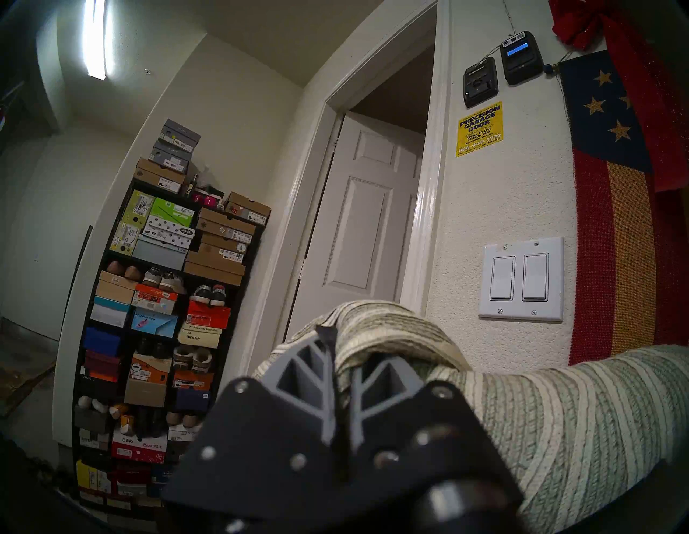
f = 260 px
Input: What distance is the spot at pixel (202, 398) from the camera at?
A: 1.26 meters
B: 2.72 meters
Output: A: 1.26 meters
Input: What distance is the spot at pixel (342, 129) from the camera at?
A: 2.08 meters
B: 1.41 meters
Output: B: 1.41 meters
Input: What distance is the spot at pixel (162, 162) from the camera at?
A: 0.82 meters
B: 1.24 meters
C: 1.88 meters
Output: B: 1.24 meters
